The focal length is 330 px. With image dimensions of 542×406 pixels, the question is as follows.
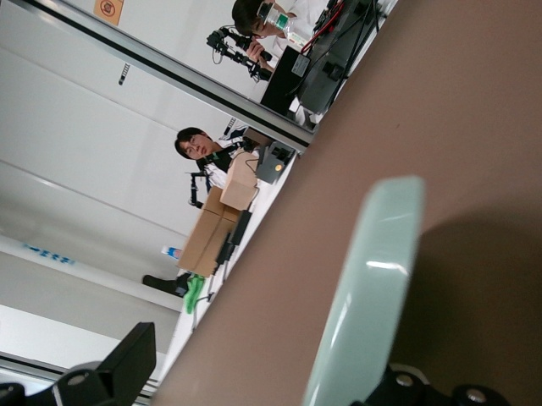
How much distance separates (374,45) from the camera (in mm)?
559

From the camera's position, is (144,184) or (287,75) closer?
(287,75)

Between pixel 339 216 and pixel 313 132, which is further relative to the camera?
pixel 313 132

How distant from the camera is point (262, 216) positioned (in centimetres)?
82.9

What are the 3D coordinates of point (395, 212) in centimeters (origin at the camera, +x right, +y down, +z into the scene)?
(5.9, 0.3, 15.9)

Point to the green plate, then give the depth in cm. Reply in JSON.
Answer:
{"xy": [373, 280], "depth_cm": 13.8}

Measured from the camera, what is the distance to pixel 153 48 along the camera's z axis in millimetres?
551

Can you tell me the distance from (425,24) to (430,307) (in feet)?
1.188

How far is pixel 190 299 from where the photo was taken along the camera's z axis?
1.300m

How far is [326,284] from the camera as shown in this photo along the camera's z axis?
1.184ft

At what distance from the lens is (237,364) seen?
51.7 centimetres

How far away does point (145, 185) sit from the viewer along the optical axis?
262.3 centimetres

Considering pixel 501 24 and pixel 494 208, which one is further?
pixel 501 24

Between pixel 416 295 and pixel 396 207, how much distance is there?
0.336 feet

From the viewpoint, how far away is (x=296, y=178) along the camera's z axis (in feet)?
2.152

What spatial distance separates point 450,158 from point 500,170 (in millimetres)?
52

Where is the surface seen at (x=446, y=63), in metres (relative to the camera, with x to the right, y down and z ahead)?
(0.171, -0.142, 0.323)

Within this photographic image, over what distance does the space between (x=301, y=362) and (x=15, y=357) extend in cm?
127.5
